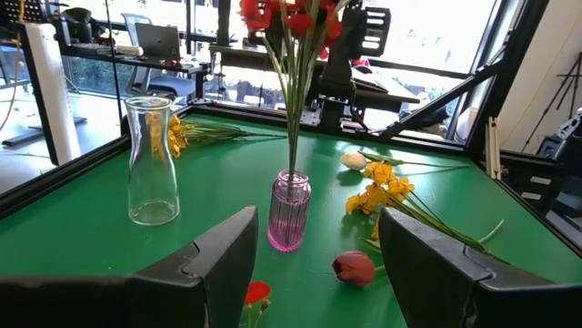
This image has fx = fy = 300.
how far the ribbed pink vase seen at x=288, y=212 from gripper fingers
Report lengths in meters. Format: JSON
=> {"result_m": 0.20}
